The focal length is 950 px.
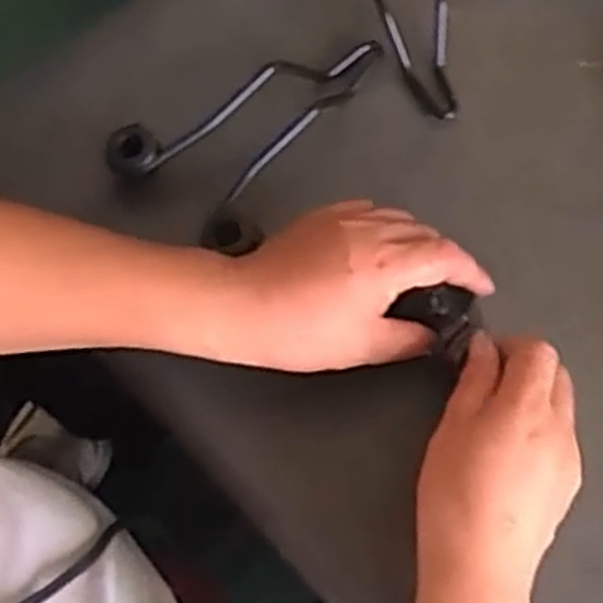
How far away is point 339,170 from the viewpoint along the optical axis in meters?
0.616

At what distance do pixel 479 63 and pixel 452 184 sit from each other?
0.101m

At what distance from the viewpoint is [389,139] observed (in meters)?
0.633

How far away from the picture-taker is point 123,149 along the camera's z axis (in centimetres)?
60.0

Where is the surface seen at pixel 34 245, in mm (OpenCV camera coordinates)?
(-134, -29, 491)

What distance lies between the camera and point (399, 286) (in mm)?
510

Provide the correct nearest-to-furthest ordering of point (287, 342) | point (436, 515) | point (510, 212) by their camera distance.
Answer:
point (436, 515) → point (287, 342) → point (510, 212)

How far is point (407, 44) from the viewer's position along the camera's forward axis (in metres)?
0.645

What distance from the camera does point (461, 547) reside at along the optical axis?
1.478ft

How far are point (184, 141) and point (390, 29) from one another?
0.166 metres

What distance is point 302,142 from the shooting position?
2.004ft

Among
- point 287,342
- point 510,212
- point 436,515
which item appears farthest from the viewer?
point 510,212

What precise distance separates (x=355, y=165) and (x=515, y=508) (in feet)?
0.852

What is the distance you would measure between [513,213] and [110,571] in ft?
1.082

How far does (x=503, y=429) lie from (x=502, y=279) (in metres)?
0.151

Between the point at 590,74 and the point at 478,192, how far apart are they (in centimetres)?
12.3

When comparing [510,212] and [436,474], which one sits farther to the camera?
[510,212]

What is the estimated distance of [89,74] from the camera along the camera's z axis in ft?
2.170

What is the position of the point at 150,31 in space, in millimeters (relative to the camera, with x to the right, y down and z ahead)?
(-106, -193, 671)

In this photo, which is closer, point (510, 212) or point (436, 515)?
point (436, 515)

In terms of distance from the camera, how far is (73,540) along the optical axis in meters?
0.491

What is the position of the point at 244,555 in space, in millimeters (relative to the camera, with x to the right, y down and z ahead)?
(-65, 296, 1154)
